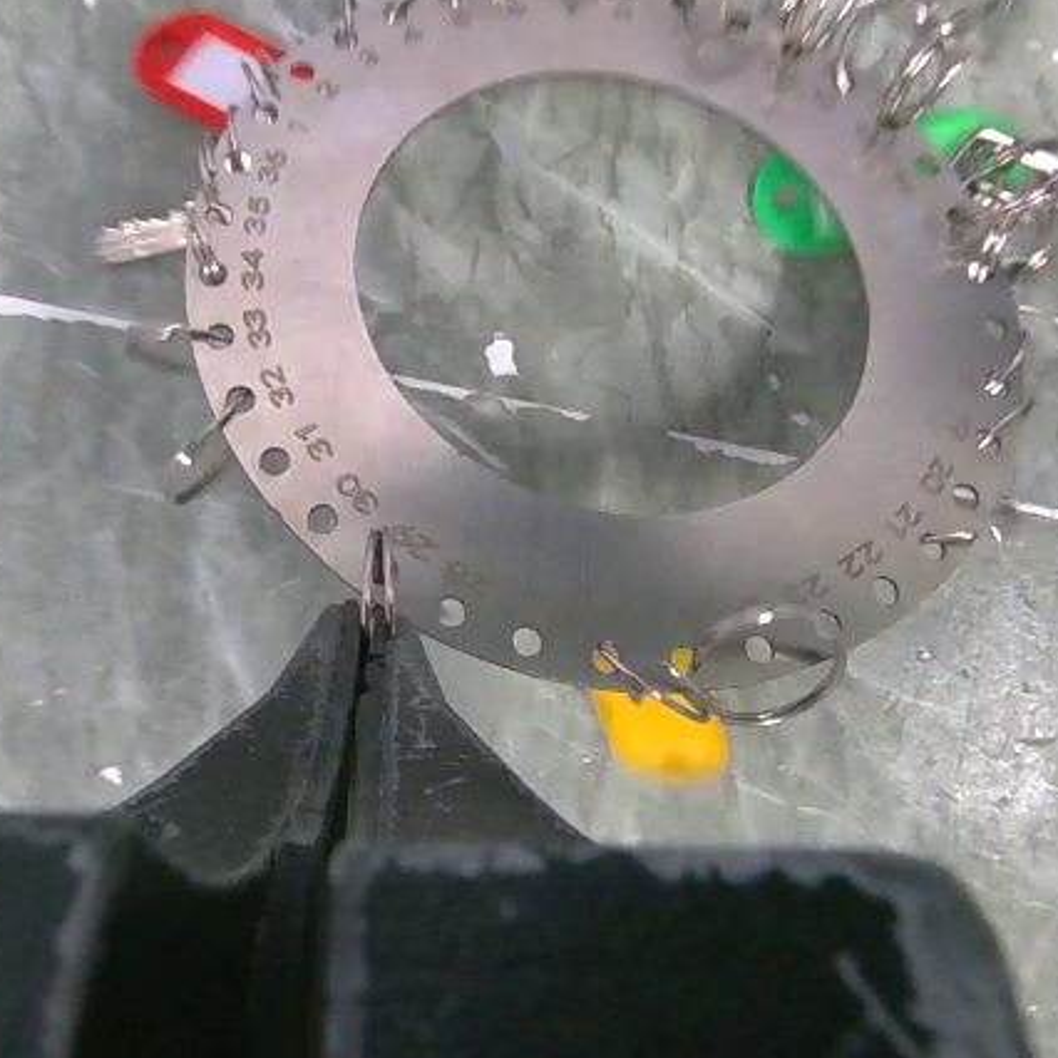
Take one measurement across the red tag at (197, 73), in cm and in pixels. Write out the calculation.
Actual size ≈ 2.0 cm
Endpoints: (178, 110), (225, 23)
Size in the image = √((225 - 178)² + (110 - 23)²) = 99 px
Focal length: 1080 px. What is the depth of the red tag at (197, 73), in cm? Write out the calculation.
Distance = focal length × actual size / size in the image = 1080 × 2.0 / 99 = 21.8 cm
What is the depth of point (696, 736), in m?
0.21
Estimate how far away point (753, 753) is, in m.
0.22
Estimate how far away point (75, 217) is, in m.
0.24
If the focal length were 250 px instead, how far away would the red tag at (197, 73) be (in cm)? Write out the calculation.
Distance = focal length × actual size / size in the image = 250 × 2.0 / 99 = 5.1 cm
